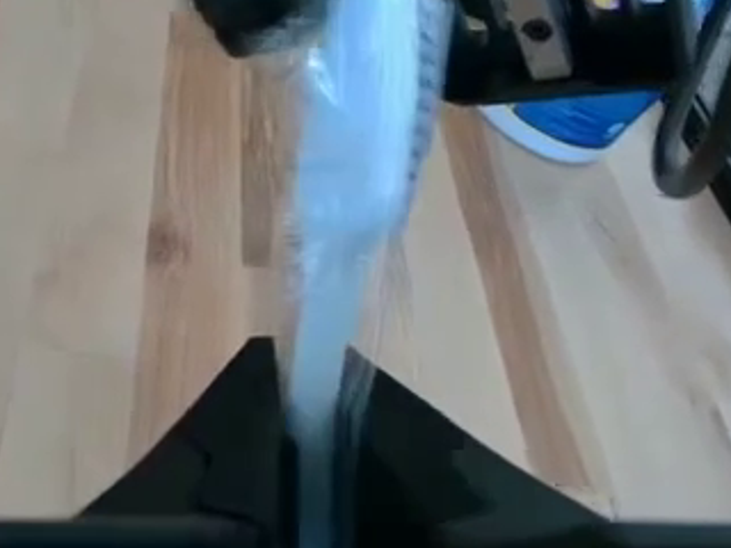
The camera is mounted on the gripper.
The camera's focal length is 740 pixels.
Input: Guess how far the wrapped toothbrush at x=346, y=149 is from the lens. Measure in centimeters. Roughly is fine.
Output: 8 centimeters
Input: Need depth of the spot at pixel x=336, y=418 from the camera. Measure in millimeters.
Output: 85 millimeters
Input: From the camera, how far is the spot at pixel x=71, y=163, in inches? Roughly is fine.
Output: 12 inches
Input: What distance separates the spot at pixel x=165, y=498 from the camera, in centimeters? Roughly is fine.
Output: 6 centimeters
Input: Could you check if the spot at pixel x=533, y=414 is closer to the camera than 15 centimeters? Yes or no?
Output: no
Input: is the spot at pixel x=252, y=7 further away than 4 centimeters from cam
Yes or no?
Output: yes
